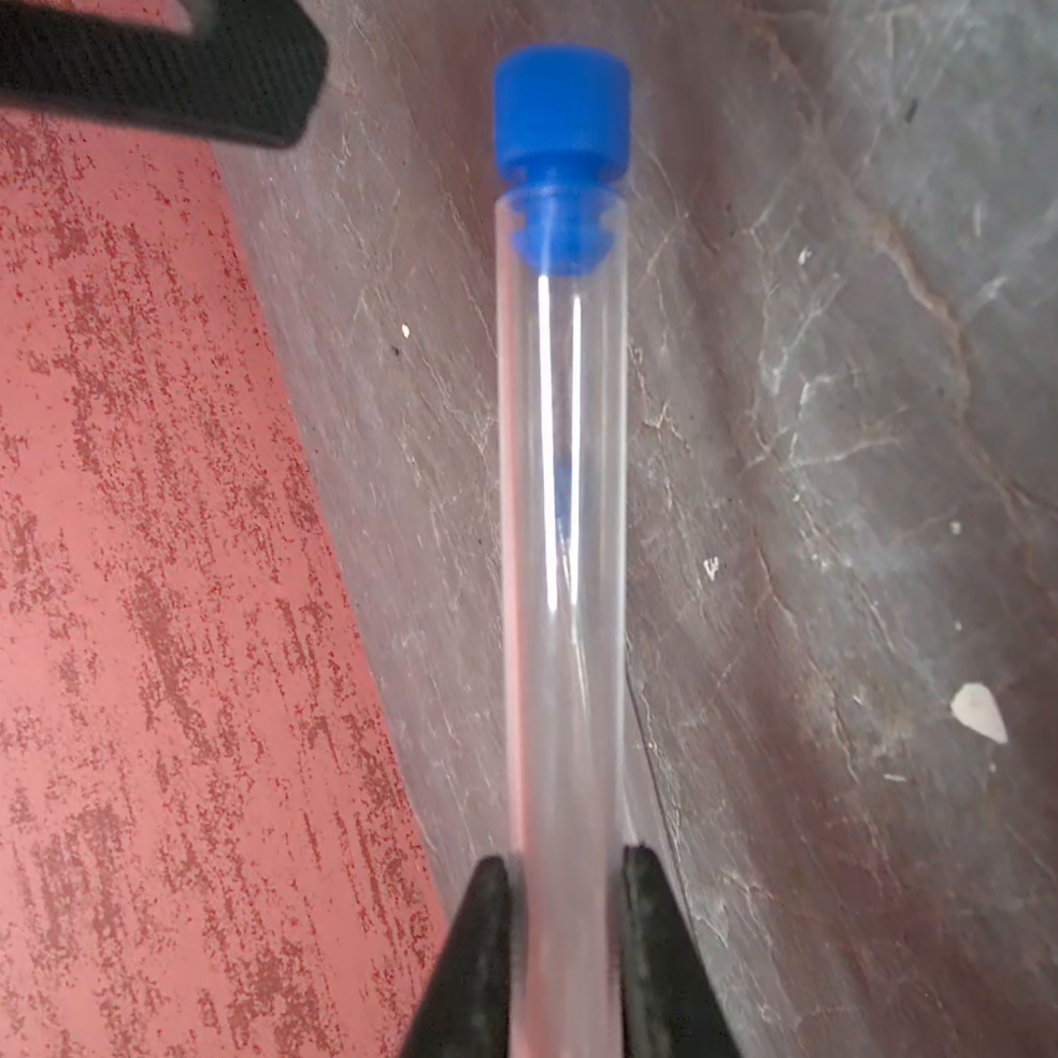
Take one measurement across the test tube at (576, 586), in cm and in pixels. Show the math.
Real size ≈ 1.5 cm
Edges: (503, 586), (623, 586)
Size in the image = 623 − 503 = 120 px
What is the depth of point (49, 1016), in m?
0.429
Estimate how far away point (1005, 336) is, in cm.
9.8
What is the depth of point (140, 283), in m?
0.557
